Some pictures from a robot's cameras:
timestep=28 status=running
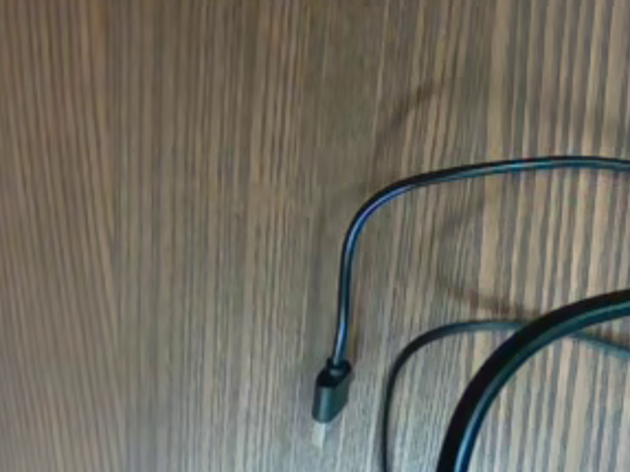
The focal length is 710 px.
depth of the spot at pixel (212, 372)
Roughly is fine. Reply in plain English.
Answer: About 10 inches from the camera.
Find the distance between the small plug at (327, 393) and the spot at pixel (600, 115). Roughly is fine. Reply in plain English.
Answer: Looks like 5 inches.
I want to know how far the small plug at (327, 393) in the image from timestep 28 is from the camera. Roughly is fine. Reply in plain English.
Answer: It's about 9 inches away.
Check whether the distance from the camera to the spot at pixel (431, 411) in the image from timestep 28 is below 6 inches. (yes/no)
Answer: No
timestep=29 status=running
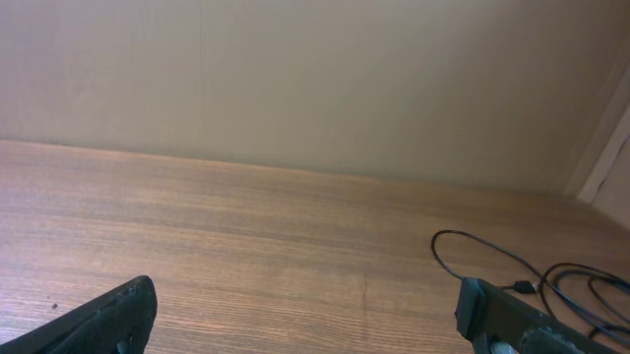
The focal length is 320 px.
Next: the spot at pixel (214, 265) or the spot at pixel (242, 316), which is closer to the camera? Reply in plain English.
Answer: The nearer one is the spot at pixel (242, 316).
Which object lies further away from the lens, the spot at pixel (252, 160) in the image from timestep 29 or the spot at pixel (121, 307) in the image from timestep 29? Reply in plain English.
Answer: The spot at pixel (252, 160) in the image from timestep 29 lies farther out.
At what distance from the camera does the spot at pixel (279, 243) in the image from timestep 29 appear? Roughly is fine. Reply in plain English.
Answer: Looks like 17 inches.
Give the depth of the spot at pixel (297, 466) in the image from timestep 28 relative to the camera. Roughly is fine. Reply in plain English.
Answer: The spot at pixel (297, 466) in the image from timestep 28 sits about 10 inches away.
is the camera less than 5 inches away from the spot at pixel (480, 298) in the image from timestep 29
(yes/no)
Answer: Yes
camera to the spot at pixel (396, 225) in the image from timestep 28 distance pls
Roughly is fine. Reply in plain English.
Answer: Close to 9 inches.
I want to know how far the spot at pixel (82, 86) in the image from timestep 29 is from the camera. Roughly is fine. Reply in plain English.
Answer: About 23 inches from the camera.
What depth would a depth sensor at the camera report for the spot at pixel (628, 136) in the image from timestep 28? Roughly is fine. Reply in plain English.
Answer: The camera is 8 inches from the spot at pixel (628, 136) in the image from timestep 28.
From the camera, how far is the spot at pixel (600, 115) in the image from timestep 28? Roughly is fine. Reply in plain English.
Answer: It's about 8 inches away.
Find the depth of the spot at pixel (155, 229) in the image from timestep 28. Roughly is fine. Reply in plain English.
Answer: Around 10 inches.
